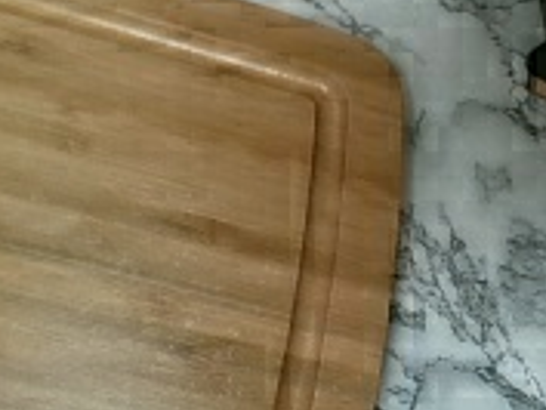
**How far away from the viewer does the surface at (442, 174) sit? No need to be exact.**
29 centimetres

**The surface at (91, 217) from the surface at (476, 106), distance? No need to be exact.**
12 centimetres

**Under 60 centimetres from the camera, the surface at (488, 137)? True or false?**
True

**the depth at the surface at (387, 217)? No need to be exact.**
27 centimetres

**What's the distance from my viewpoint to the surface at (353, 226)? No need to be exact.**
27 centimetres

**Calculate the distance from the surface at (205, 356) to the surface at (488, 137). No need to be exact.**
11 centimetres

